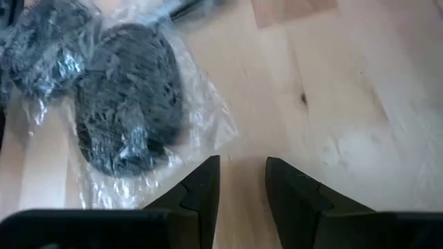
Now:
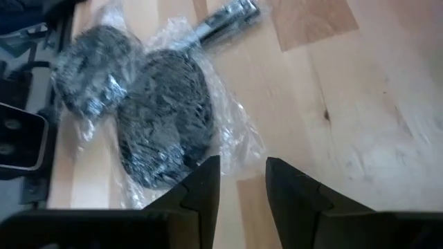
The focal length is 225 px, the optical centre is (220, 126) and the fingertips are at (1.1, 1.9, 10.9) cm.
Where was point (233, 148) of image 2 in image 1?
[203, 130]
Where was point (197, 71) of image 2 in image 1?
[166, 47]
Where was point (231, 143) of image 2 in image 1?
[201, 125]
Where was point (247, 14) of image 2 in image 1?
out of view
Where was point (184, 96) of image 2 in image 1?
[150, 74]
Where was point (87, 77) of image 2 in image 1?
[38, 50]
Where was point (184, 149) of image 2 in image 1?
[149, 131]
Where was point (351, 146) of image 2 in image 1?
[328, 131]
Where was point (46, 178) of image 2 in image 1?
out of view
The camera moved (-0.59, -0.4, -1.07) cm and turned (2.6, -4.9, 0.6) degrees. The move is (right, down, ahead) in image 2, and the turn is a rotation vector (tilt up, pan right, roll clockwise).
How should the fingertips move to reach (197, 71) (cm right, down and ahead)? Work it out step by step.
Same point in image 1: (166, 47)
Lens distortion: small
Corrected for the turn = (166, 47) rotated by (-2.6, 4.9, -0.6) degrees = (186, 60)
Shift in x = 186 - 197 = -11 px
Pixels from centre = 186 - 220 = -34 px
Depth = (focal length * move right - pixels from centre * move ahead) / shift = (225 * (-0.59) - (-34) * (-1.07)) / (-11) = (-132.75 - 36.38) / (-11) = -169.13 / (-11) = 15.4 cm
Right of the camera = (x - centre x) * depth / focal length = (197 - 220) * 15.4 / 225 = -1.6 cm
Down from the camera = (y - centre y) * depth / focal length = (71 - 126) * 15.4 / 225 = -3.8 cm
From the fingertips = (right, down, depth) - fingertips = (-1.6, -3.8, 15.4) - (1.1, 1.9, 10.9) = (-2.7, -5.7, 4.5) cm
Is that point where the fingertips would close? no
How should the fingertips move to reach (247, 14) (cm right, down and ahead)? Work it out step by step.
Same point in image 1: out of view, so can't triangulate
Depth by eye ≈ 15.1 cm
Right of the camera = (x - centre x) * depth / focal length = (247 - 220) * 15.1 / 225 = 1.8 cm
Down from the camera = (y - centre y) * depth / focal length = (14 - 126) * 15.1 / 225 = -7.5 cm
From the fingertips = (right, down, depth) - fingertips = (1.8, -7.5, 15.1) - (1.1, 1.9, 10.9) = (0.7, -9.4, 4.2) cm
Is that point where the fingertips would close? no
